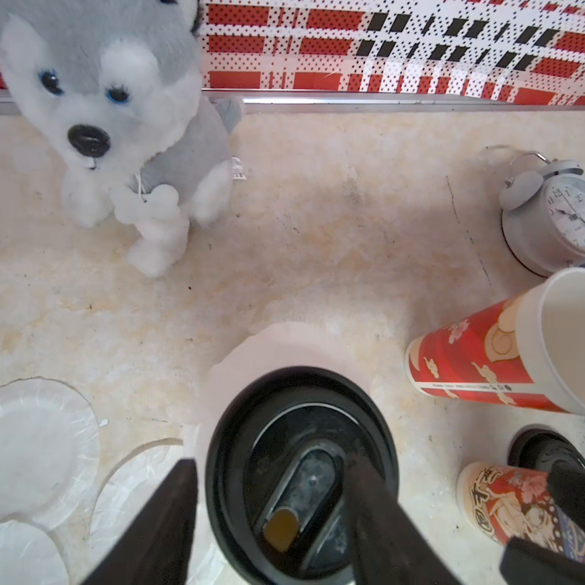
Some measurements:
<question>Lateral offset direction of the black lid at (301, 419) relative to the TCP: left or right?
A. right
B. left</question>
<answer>A</answer>
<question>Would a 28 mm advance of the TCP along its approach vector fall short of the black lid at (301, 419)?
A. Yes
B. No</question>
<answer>A</answer>
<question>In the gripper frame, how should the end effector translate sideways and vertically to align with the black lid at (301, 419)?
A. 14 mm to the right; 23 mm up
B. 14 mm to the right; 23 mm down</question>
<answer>B</answer>
